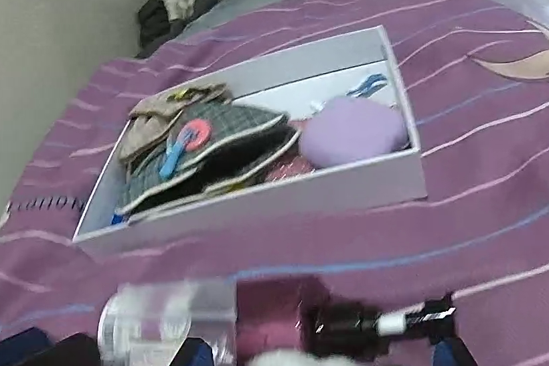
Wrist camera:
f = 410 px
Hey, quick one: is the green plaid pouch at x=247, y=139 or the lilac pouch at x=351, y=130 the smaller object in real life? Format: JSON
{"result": "lilac pouch"}
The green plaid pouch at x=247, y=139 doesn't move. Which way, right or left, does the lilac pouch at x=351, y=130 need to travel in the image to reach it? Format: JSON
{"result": "left"}
